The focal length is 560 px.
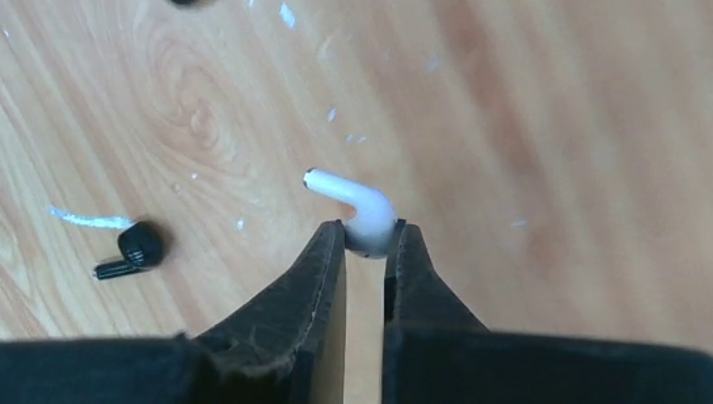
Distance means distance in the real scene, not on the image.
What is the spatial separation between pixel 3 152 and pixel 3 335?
74 millimetres

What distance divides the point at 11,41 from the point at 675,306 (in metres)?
0.272

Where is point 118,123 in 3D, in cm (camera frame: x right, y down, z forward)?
(-8.7, -2.9, 20.9)

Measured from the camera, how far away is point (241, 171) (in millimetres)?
212

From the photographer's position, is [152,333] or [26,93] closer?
[26,93]

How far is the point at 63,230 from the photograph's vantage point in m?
0.220

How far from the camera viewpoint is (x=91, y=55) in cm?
20.3

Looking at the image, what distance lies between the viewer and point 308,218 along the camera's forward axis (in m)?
0.217

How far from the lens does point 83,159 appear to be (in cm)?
21.3

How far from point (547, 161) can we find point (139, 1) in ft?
0.521

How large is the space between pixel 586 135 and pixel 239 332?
0.168 meters

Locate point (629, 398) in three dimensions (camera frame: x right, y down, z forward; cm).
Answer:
(1.5, 1.1, 3.1)

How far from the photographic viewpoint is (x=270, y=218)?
21.7cm

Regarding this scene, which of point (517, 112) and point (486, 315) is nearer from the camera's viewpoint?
point (517, 112)

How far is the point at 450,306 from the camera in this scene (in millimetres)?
91

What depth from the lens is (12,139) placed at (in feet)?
0.694

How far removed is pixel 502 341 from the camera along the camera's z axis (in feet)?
0.110

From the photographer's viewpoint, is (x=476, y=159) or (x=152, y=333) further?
(x=152, y=333)

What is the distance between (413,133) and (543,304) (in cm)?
8.7

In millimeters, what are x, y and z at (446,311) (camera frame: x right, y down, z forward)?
(14, 17, 88)

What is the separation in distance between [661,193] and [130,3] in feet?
0.685
